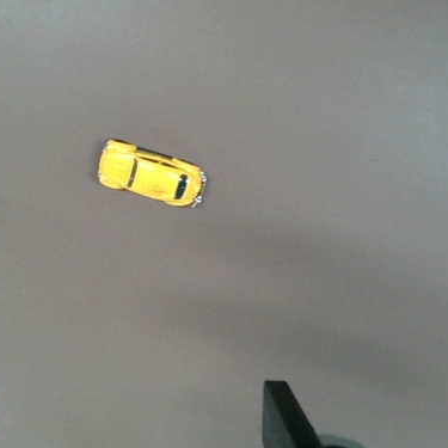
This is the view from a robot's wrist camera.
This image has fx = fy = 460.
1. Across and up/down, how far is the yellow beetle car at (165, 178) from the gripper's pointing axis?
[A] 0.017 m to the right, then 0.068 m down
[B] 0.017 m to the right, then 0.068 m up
B
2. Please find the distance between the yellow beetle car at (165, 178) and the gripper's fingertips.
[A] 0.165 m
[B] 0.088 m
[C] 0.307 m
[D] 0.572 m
C
